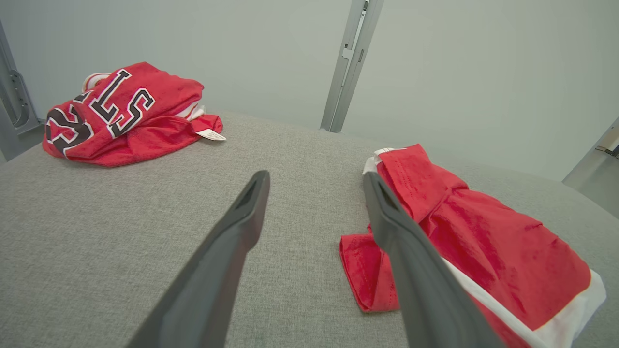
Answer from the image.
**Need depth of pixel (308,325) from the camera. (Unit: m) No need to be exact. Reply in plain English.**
Measured from the camera, pixel (308,325) is 0.17 m away.

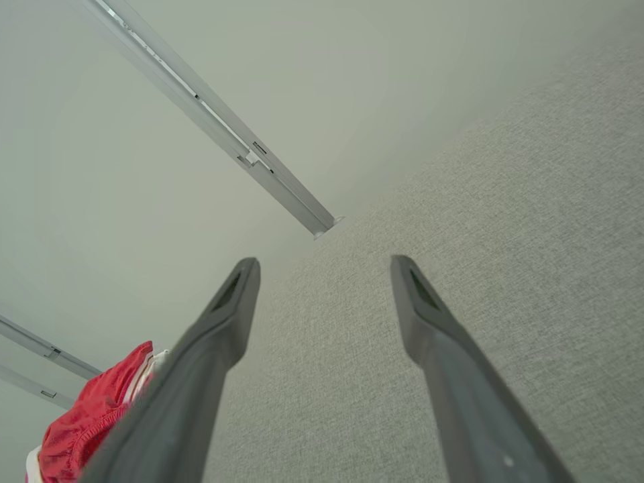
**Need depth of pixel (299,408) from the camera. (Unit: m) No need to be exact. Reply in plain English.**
Measured from the camera, pixel (299,408) is 0.27 m away.

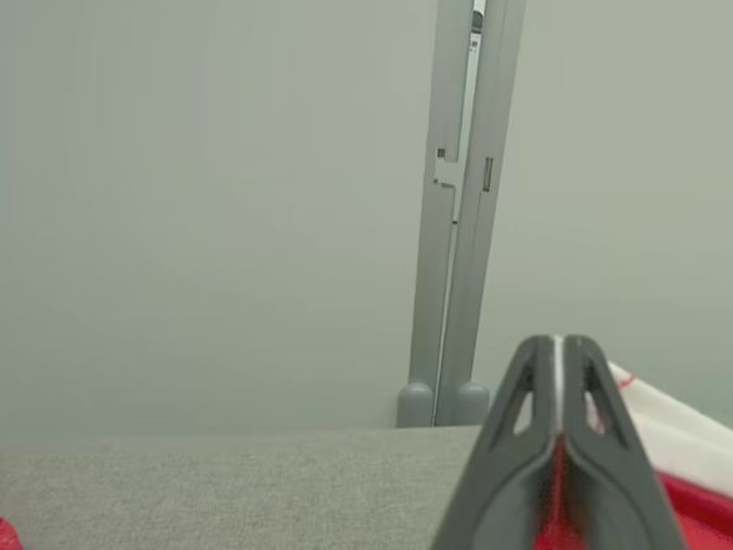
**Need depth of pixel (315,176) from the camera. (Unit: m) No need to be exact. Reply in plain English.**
Measured from the camera, pixel (315,176) is 0.63 m away.

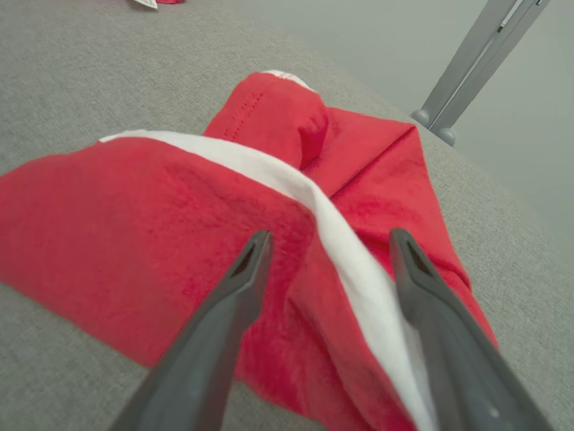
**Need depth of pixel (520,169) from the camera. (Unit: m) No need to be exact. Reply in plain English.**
Measured from the camera, pixel (520,169) is 0.49 m away.

